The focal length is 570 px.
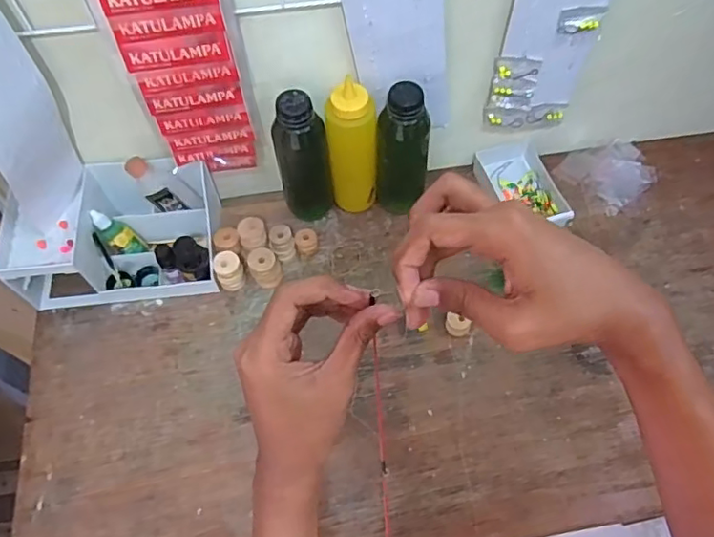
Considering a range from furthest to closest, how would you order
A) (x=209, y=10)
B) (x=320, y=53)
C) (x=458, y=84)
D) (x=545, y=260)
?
(x=458, y=84)
(x=320, y=53)
(x=209, y=10)
(x=545, y=260)

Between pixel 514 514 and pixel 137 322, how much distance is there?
0.495 m

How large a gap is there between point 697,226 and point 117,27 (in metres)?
0.720

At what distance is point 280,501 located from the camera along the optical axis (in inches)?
12.96

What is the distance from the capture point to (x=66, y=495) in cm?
62.1

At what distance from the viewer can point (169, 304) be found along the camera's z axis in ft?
2.399

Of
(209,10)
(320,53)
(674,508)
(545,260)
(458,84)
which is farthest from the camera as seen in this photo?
(458,84)

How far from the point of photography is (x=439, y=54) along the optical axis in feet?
2.072

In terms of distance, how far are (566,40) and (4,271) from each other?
66.9 cm

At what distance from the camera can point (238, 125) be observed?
2.218ft

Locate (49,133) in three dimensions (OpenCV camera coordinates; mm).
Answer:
(-320, -140, 620)

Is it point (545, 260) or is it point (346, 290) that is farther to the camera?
point (346, 290)

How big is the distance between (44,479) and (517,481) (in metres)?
0.515

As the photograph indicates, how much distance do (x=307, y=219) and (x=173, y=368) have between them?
0.258m

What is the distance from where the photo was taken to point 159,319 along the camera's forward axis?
0.720 metres

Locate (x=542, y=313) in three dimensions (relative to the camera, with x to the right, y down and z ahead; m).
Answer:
(0.093, 0.023, 0.281)

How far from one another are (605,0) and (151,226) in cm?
58.8

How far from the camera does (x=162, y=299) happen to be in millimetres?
735

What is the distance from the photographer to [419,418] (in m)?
0.653

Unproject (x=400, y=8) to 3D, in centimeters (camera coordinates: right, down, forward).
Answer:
(4.4, -25.3, 57.2)

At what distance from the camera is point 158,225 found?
767mm

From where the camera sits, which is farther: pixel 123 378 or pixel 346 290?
pixel 123 378

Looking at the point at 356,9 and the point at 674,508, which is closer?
the point at 674,508
